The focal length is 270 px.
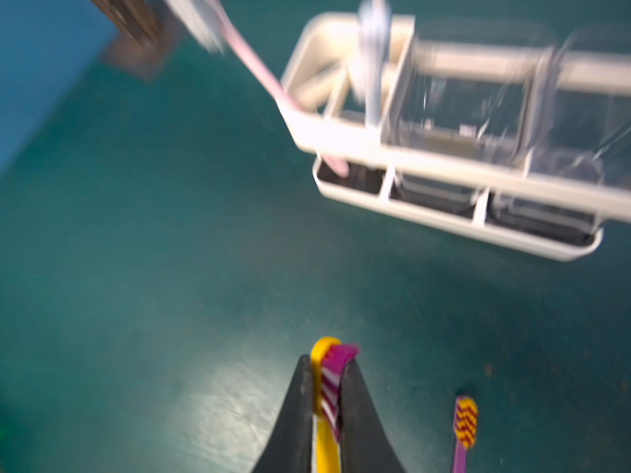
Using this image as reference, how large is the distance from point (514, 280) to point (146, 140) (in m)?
0.437

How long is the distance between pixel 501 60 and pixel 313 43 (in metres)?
0.126

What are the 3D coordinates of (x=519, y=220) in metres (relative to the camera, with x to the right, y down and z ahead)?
(0.163, -0.012, 0.207)

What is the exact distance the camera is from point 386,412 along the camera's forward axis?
207 millimetres

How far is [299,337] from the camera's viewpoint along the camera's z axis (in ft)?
0.776

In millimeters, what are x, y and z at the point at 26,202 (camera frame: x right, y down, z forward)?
(-396, -43, 369)

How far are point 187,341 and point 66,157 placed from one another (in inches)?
12.94

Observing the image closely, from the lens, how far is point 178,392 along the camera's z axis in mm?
247

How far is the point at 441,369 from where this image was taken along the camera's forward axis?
0.677ft

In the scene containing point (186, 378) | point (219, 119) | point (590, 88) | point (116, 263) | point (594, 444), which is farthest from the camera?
point (219, 119)

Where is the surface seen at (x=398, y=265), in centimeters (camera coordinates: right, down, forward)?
(7.4, 2.3, 23.5)

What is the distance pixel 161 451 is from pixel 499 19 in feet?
1.728

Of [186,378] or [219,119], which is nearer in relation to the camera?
[186,378]

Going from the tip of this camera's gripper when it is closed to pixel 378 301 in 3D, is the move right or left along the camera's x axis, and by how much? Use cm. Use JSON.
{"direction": "right", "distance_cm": 5.2}

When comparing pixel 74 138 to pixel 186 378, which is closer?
pixel 186 378

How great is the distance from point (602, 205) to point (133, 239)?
1.312 ft

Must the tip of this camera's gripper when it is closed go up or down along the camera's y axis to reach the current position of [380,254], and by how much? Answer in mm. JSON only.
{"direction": "up", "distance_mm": 31}

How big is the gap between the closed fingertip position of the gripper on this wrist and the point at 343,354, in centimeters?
1.4

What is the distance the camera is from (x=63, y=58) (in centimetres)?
41.9

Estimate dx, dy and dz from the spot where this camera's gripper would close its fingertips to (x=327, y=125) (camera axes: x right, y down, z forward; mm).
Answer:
(5, -109, 62)

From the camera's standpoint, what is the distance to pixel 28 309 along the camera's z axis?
1.030ft

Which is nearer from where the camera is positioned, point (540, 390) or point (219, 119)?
point (540, 390)

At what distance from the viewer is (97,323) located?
28.7cm

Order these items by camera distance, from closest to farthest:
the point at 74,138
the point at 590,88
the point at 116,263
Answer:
the point at 590,88 → the point at 116,263 → the point at 74,138

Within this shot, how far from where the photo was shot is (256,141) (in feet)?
1.021

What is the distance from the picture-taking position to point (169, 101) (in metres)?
0.366

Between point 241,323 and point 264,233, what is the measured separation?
8.2 cm
